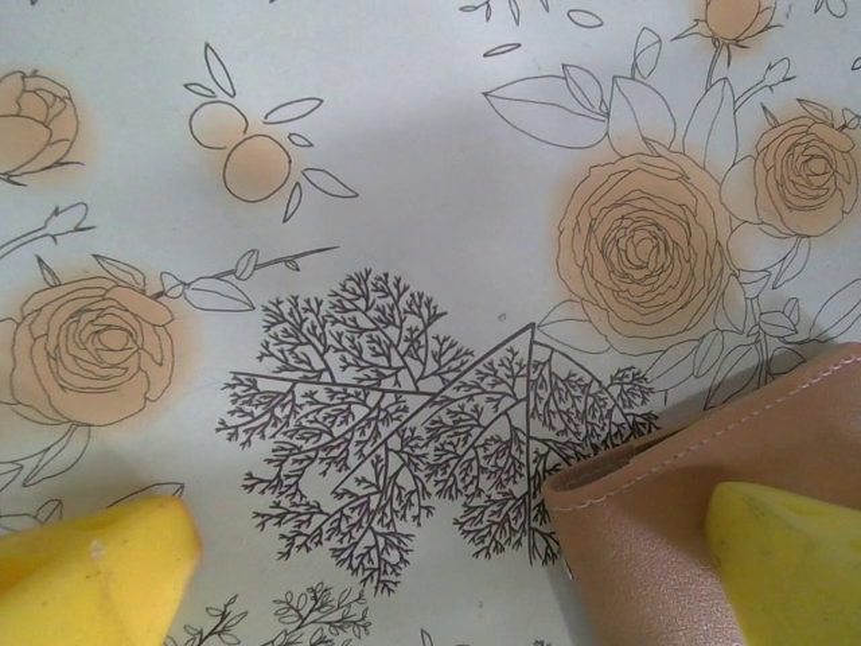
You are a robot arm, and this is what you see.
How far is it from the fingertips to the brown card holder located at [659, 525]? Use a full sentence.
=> From the fingertips, the distance to the brown card holder located at [659, 525] comes to 3.9 centimetres.
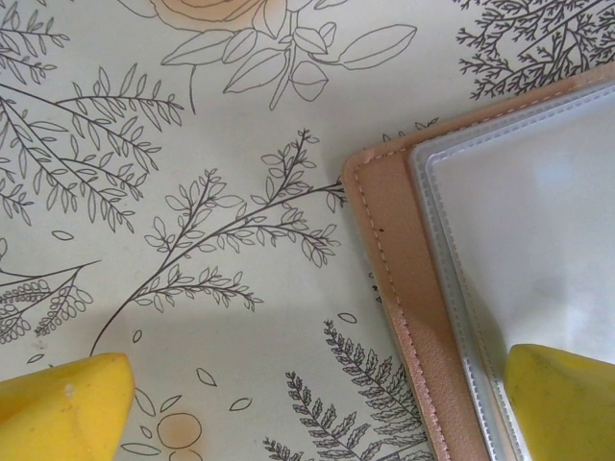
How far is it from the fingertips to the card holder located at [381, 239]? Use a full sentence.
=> From the fingertips, the distance to the card holder located at [381, 239] comes to 3.6 centimetres.
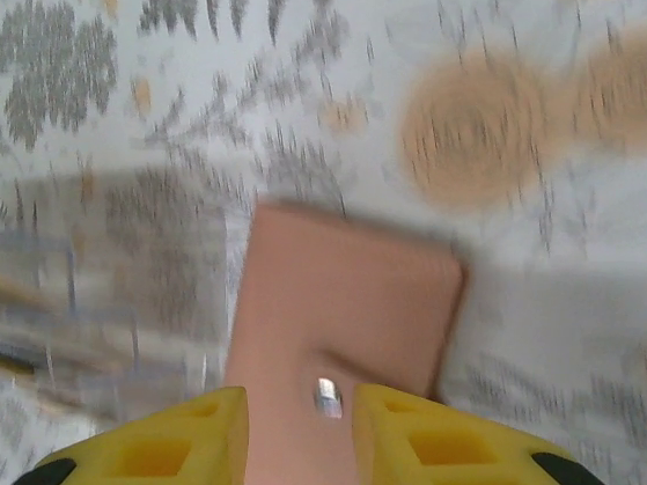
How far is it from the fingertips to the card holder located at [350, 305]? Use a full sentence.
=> From the fingertips, the distance to the card holder located at [350, 305] comes to 5.2 centimetres.
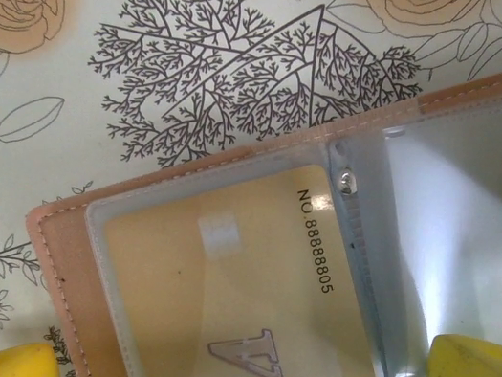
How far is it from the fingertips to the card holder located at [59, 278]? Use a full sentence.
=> From the fingertips, the distance to the card holder located at [59, 278] comes to 5.1 centimetres.
